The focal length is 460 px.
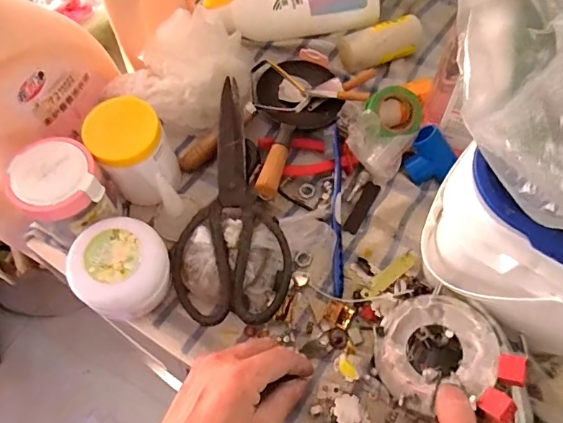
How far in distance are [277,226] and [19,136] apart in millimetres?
265

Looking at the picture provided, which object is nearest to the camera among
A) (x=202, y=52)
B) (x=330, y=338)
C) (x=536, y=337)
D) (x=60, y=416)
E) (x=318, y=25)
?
(x=536, y=337)

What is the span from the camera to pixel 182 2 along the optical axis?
0.575 m

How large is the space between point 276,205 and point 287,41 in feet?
0.716

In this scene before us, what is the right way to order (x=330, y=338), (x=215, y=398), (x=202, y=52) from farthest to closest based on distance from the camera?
(x=202, y=52) → (x=330, y=338) → (x=215, y=398)

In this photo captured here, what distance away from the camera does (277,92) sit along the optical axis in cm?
55.6

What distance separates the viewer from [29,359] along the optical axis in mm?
1373

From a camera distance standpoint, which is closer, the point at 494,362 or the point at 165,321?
the point at 494,362

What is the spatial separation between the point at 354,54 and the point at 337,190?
0.588 ft

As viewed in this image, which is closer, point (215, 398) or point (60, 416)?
point (215, 398)

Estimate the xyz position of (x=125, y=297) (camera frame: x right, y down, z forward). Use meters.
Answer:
(-0.133, 0.073, 0.400)

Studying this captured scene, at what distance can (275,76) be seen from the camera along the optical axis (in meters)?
0.551

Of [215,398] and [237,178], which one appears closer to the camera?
[215,398]

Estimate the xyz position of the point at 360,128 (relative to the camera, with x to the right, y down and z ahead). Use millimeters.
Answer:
(85, -88, 493)

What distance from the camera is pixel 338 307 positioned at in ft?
1.486

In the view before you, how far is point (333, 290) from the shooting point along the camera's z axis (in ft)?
1.528

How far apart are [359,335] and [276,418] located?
0.125 metres

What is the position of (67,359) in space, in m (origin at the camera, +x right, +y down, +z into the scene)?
(-0.628, 0.433, 1.381)

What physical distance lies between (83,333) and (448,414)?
1.278 meters

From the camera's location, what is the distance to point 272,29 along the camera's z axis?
22.10 inches

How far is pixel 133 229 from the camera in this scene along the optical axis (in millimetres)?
415

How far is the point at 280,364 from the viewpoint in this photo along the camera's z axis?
364mm

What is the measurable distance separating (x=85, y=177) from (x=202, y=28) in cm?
22.2
